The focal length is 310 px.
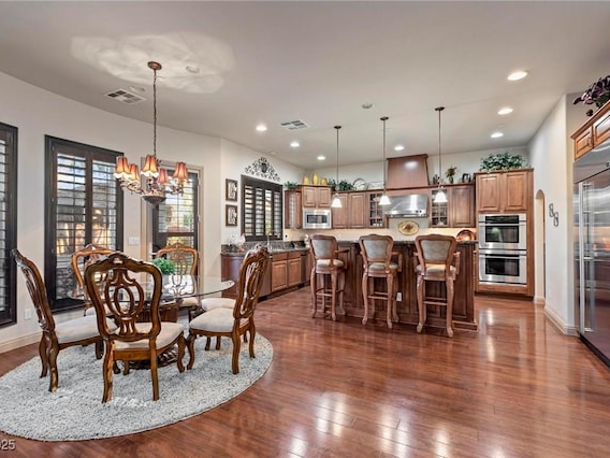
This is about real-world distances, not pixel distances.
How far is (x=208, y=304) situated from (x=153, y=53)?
2574mm

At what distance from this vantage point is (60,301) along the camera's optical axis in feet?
12.4

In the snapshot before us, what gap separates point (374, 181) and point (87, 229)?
6.10 metres

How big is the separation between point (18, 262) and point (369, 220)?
6507mm

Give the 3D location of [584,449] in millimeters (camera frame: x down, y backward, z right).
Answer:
(1270, -1831, 1608)

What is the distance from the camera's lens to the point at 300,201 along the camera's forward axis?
295 inches

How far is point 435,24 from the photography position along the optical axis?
2.56 m

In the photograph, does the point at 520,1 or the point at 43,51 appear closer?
the point at 520,1

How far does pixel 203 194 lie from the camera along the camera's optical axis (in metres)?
5.39

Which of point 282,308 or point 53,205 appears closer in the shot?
point 53,205

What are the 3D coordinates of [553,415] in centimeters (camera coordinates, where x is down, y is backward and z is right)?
(127, -216, 169)

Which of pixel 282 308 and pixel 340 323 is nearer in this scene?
pixel 340 323

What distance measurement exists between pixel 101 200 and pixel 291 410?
374 cm

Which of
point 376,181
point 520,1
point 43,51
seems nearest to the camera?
point 520,1

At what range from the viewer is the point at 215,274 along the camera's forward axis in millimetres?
5568

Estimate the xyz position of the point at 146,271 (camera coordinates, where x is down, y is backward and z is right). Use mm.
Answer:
(294, -2139, -1101)

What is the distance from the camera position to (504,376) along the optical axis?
2.73m

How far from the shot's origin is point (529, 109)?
4417 millimetres

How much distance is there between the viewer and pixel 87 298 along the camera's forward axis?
296cm

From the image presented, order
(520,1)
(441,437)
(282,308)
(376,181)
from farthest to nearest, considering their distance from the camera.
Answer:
(376,181) → (282,308) → (520,1) → (441,437)

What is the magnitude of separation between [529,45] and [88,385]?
4.81 m

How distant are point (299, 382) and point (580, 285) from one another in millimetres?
3280

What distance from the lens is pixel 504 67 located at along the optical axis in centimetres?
325
